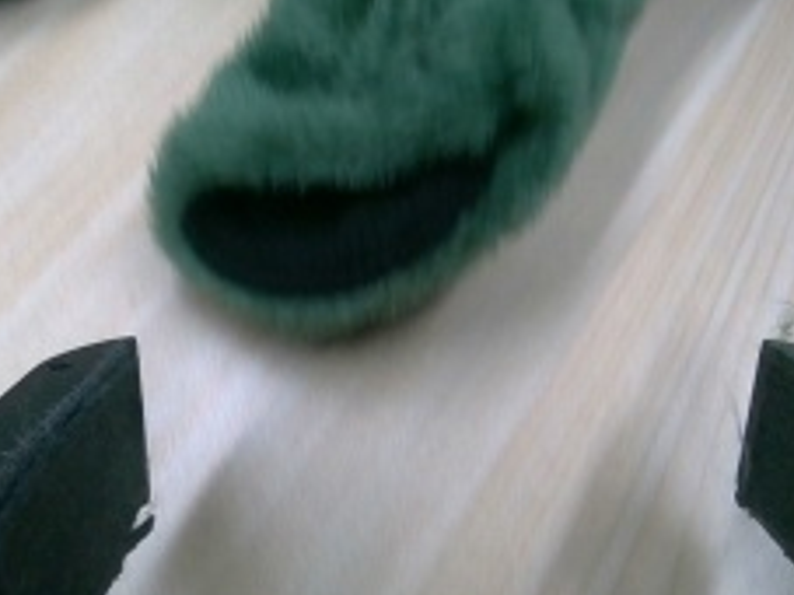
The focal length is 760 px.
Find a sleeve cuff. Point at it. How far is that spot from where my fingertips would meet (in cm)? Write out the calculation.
Where the fingertips would meet: at (442, 383), depth ≈ 11.4 cm
Sleeve cuff: at (337, 236), depth ≈ 10.8 cm
Ahead = object depth - fingertip depth = 10.8 - 11.4 = -0.6 cm
Right of the fingertips ≈ -1.5 cm
Down from the fingertips ≈ -2.1 cm
Distance = √(ahead² + right² + down²) = √((-0.6)² + (-1.5)² + (-2.1)²) = 2.6 cm
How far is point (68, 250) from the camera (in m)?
0.132
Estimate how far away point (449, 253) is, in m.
0.108
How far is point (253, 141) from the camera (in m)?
0.106
